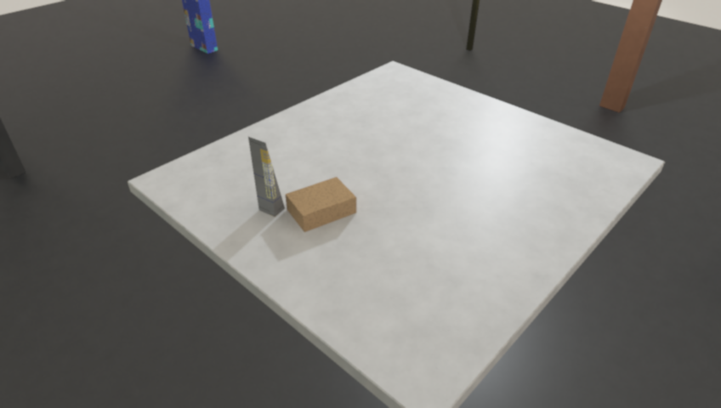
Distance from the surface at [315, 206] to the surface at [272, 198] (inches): 3.3in
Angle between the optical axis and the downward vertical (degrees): 52 degrees
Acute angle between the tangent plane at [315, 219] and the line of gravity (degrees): 0 degrees
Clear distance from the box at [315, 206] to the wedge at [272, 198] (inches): 0.2in
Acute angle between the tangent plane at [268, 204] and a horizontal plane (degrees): 90 degrees
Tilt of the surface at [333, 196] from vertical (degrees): 90 degrees
